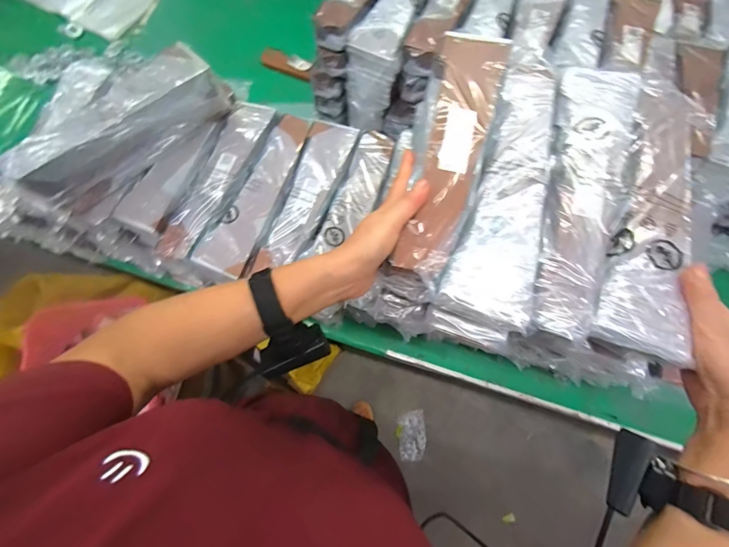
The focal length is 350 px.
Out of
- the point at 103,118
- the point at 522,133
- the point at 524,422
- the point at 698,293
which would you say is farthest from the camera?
the point at 524,422

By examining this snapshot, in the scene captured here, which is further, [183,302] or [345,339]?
[345,339]

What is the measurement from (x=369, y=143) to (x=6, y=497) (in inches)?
22.60

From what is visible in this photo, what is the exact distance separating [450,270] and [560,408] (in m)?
0.52

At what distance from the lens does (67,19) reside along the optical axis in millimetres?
936

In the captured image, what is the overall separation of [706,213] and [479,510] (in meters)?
1.13

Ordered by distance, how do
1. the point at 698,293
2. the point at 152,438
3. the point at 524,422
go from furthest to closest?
the point at 524,422 → the point at 698,293 → the point at 152,438

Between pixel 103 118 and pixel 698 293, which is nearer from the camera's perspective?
pixel 698 293

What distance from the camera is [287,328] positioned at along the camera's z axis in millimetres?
342

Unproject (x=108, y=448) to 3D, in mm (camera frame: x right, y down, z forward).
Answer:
(-147, 100, 200)

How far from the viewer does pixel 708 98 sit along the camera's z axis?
1.851 feet

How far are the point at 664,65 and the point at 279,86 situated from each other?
33.20 inches

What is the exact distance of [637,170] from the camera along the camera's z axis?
14.74 inches

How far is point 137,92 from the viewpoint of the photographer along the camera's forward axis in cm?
49.9

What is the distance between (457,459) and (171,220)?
1.20m

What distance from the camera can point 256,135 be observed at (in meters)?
0.59

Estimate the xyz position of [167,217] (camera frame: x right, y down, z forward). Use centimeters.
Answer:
(-31.3, -8.8, 55.6)

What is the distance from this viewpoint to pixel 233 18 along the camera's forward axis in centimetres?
100.3

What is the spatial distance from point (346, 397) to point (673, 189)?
110.8 cm

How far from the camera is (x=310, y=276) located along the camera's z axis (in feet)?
1.06

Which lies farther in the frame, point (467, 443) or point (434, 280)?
point (467, 443)

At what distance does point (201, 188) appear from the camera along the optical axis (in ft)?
1.85

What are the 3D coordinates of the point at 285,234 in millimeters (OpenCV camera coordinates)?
(-122, -60, 542)
